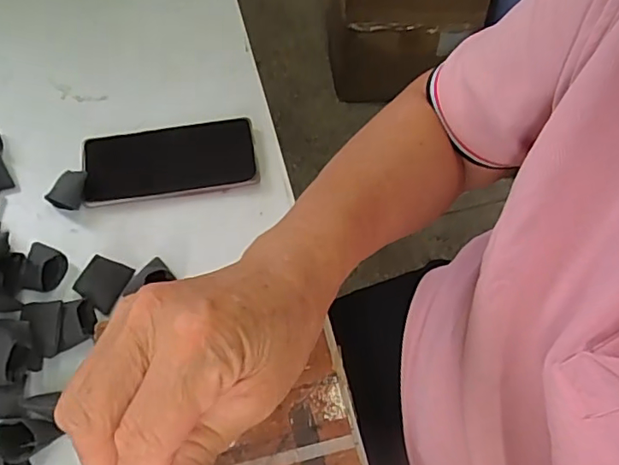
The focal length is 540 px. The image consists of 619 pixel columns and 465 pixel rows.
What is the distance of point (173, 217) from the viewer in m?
0.501

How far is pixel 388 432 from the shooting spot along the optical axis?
1218mm

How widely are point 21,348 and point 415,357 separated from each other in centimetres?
30.6

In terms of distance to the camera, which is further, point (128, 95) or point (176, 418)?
point (128, 95)

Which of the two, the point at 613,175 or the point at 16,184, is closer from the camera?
the point at 613,175

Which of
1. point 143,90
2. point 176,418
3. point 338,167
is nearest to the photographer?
point 176,418

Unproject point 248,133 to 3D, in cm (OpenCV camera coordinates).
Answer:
(-6.0, -9.7, 53.1)

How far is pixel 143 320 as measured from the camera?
0.180 meters

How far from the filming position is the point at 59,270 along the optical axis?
46.0cm

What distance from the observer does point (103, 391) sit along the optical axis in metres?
0.174

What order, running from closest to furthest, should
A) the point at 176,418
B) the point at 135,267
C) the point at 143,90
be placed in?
the point at 176,418
the point at 135,267
the point at 143,90

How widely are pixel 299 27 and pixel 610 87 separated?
160.0cm

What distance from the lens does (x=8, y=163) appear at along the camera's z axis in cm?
52.8

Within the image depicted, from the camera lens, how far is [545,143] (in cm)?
25.8

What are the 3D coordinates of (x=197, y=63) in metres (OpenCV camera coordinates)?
(-0.118, -0.179, 0.576)

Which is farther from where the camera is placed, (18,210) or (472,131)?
(18,210)

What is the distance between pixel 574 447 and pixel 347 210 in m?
0.163

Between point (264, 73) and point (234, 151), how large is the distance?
1.124m

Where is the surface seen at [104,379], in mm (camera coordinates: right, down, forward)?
(-66, 47, 175)

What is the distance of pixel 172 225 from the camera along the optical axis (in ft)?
1.634

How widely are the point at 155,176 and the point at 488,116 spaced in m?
0.315

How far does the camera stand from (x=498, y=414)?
0.321 metres

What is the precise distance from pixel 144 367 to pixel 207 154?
363mm
